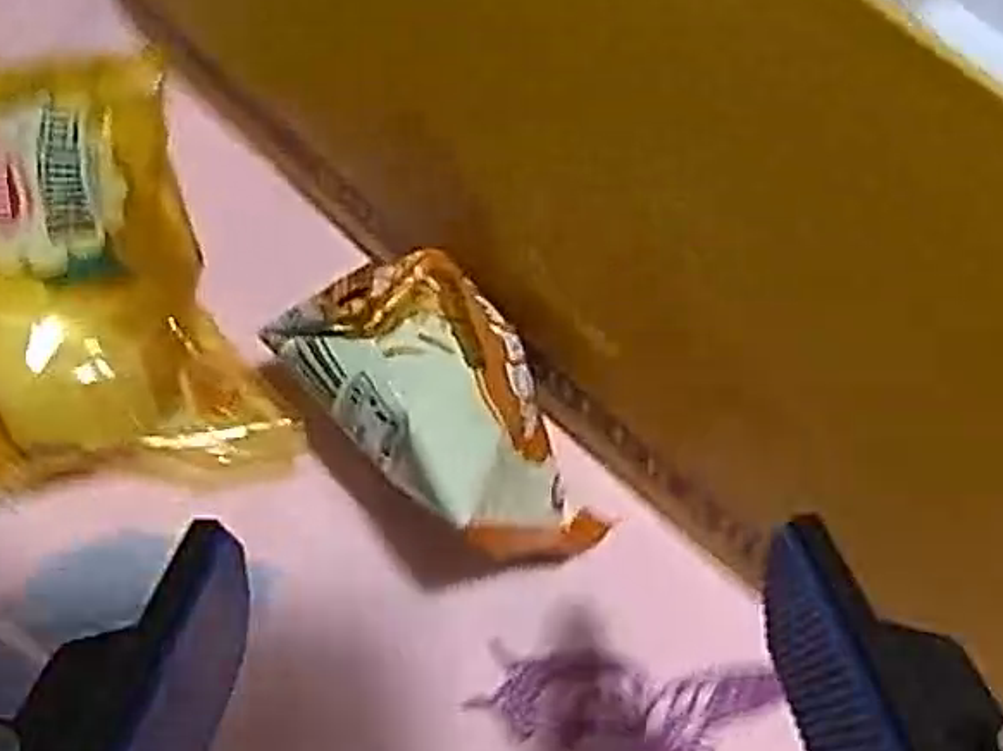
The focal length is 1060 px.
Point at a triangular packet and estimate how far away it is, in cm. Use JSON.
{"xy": [447, 412], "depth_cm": 16.3}
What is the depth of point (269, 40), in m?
0.212
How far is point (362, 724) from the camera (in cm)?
17.1
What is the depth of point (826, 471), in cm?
15.8
